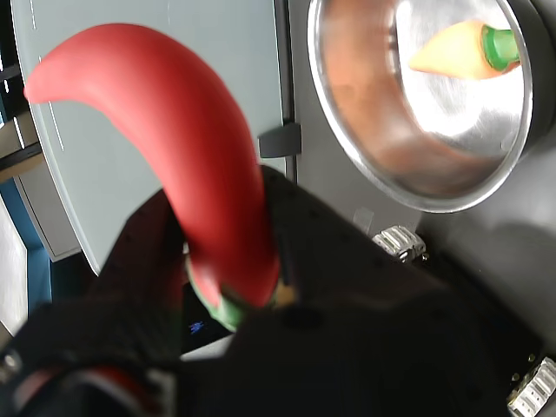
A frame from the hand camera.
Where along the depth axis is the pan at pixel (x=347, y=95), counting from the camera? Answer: It's 33 cm away.
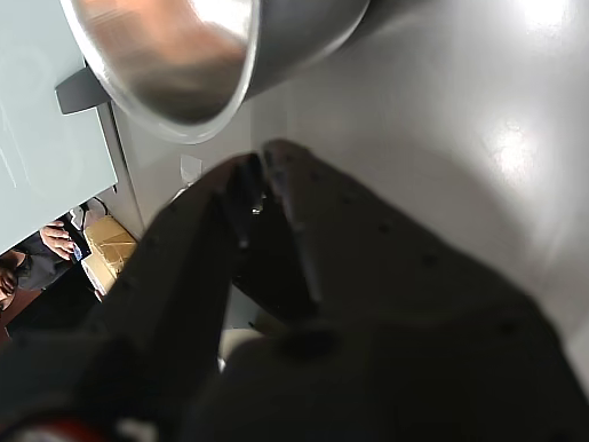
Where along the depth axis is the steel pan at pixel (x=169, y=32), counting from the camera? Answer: It's 31 cm away.
